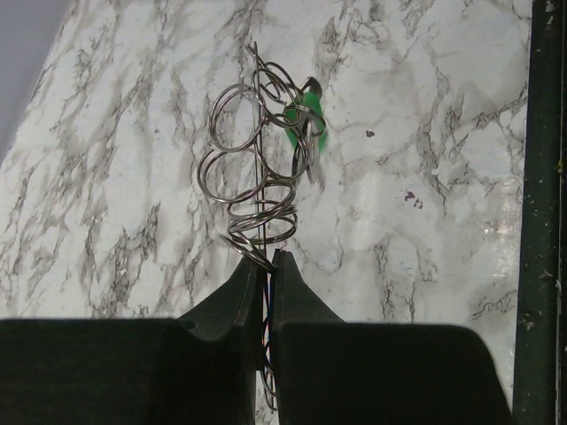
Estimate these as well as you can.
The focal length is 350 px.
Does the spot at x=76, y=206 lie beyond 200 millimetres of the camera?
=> yes
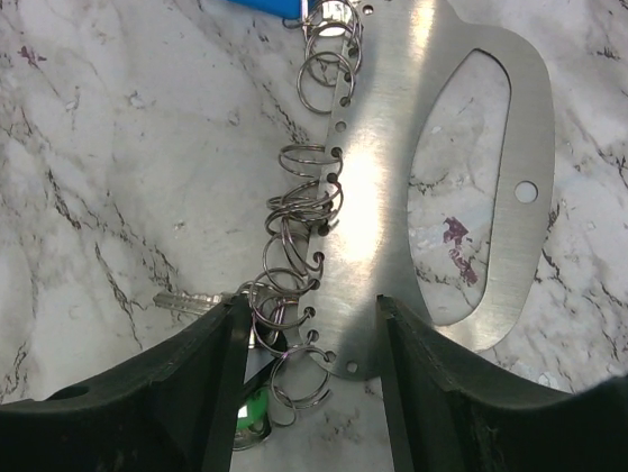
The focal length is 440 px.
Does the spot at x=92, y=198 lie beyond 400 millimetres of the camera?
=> no
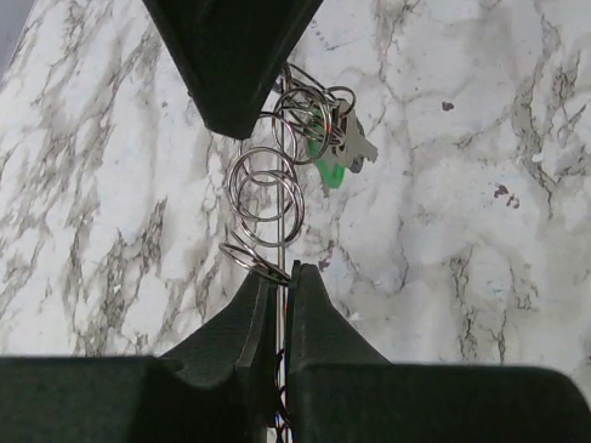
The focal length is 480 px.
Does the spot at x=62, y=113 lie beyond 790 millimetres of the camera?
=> no
